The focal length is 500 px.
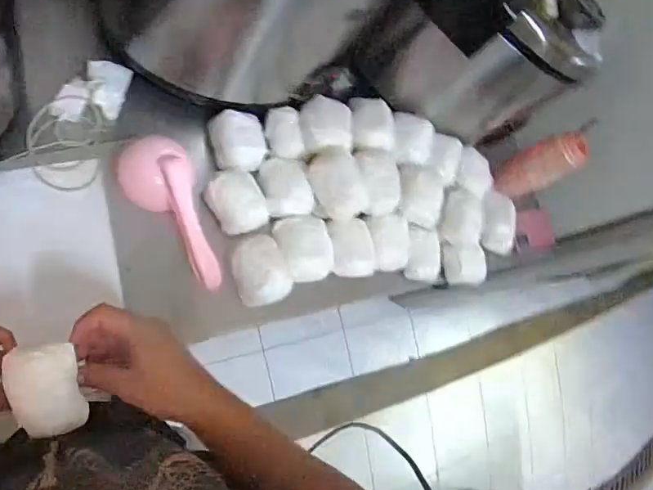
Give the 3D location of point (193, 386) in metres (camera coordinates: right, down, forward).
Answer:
(-0.109, 0.117, 0.393)

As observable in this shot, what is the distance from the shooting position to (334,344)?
1.632m

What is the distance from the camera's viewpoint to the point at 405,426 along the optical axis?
1714 millimetres

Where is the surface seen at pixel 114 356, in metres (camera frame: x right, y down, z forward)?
(-0.193, 0.101, 0.422)

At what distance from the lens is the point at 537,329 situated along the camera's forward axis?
2109 mm

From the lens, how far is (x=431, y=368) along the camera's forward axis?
1849 millimetres

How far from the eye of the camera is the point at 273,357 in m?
1.505

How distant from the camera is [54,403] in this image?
338 mm

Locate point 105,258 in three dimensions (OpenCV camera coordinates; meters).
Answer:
(-0.263, 0.013, 0.559)

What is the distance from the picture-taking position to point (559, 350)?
2178 millimetres

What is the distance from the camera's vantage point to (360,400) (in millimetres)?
1612

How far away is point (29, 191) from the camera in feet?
1.765
